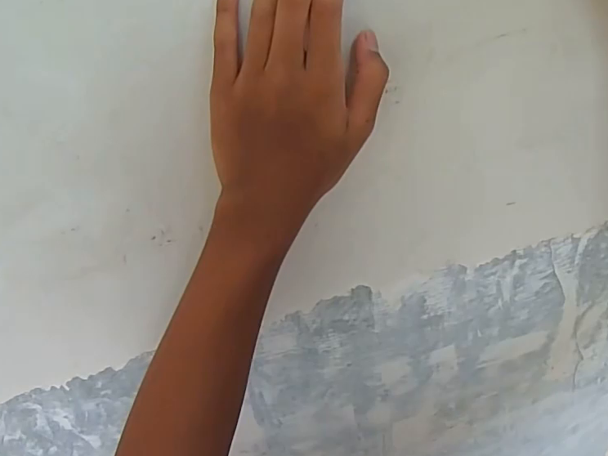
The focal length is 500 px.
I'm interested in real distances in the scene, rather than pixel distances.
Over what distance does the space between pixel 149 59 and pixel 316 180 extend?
0.414 feet

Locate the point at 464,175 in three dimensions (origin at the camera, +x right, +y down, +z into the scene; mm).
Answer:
(115, -38, 350)

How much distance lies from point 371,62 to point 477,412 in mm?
404

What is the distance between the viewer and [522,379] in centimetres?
48.5

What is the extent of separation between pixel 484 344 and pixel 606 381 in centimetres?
23.3

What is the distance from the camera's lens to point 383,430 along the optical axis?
494 mm

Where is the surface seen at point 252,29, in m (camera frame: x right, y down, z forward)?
(-0.033, -0.108, 0.262)

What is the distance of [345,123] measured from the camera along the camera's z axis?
28.2 cm

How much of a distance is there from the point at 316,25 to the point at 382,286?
217 mm

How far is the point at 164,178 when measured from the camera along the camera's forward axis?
1.036 ft

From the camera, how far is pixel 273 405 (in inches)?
17.69

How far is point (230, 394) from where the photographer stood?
30.8cm

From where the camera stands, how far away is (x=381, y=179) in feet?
1.13

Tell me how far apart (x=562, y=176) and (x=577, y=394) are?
329mm

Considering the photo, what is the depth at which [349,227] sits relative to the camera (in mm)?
361

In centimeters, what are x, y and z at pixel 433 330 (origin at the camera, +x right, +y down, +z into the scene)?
(11.2, 9.1, 42.7)

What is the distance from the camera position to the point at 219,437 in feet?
1.00
